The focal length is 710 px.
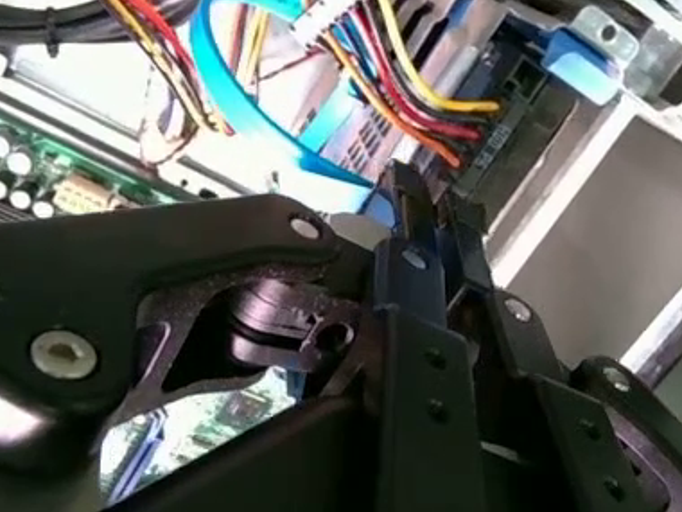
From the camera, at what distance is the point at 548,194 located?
0.584 feet

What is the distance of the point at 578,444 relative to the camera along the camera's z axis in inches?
3.41

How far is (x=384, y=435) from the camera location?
76mm

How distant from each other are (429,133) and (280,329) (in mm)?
72

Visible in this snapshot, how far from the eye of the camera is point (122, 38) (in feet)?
0.815

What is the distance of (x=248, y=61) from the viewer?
0.231 m

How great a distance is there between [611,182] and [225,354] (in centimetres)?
19.6

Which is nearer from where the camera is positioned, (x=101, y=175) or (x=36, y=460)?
(x=36, y=460)

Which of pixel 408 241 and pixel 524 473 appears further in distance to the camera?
pixel 408 241

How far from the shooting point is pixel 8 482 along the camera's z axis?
0.225 feet

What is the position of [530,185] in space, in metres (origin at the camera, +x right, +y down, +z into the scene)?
(0.048, -0.018, 0.179)

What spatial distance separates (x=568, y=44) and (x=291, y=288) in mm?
93

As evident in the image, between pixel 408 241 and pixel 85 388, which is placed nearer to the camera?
pixel 85 388

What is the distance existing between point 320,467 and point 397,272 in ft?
0.140

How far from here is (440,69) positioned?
179 millimetres

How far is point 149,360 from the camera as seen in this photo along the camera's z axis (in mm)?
95

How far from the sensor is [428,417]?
81 millimetres

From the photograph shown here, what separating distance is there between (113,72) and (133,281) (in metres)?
0.237

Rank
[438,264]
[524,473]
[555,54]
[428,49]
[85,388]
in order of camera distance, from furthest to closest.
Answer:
1. [428,49]
2. [555,54]
3. [438,264]
4. [524,473]
5. [85,388]

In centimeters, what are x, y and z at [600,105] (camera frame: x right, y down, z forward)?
(6.4, -3.7, 17.2)

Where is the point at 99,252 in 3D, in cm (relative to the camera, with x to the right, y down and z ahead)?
(-2.9, 0.0, 8.6)

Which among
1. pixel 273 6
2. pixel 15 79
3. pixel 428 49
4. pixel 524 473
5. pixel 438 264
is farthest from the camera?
pixel 15 79

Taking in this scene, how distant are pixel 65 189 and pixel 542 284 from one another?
0.646 feet
